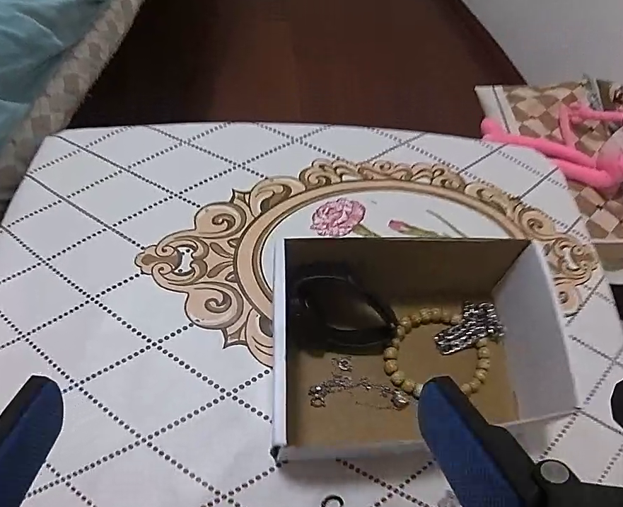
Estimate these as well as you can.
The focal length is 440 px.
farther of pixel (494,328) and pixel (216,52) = pixel (216,52)
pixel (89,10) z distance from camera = 49.6 centimeters
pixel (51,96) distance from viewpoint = 44.2 centimeters
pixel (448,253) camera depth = 27.9 centimeters
